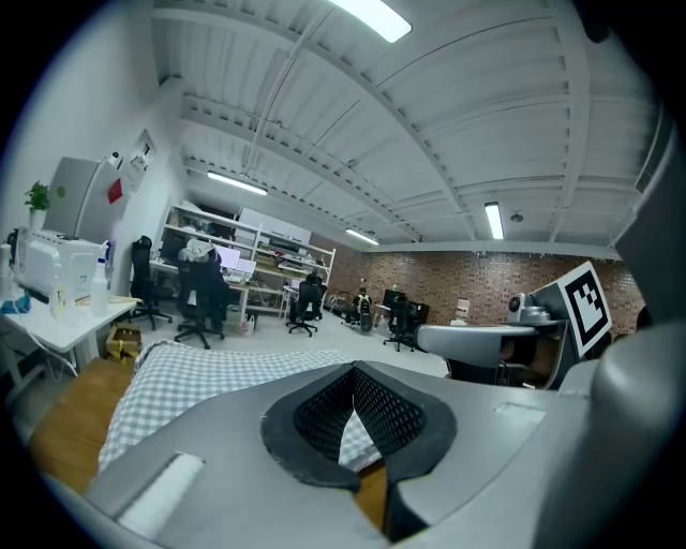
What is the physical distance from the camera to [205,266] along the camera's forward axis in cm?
139.5

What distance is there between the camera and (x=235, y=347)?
172.3cm

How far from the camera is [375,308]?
187.21 inches

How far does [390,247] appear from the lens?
4.864 metres

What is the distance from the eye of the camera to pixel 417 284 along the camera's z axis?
13.323 feet

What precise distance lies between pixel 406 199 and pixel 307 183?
1.975 meters

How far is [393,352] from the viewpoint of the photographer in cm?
296.1

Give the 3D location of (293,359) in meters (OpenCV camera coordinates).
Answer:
(-0.170, 0.260, 0.463)

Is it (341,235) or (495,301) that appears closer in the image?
(495,301)

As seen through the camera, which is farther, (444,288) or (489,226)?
(444,288)

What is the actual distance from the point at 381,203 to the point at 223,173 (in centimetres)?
339.0

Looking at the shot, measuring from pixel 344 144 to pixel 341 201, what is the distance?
5.292ft

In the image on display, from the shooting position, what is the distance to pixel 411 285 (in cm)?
420.5

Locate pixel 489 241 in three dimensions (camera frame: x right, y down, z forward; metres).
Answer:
(3.076, -0.782, 2.764)

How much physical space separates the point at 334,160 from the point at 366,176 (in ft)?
1.871

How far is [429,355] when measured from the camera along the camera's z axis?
307.1 cm

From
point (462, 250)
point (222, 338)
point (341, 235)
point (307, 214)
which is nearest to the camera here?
point (222, 338)
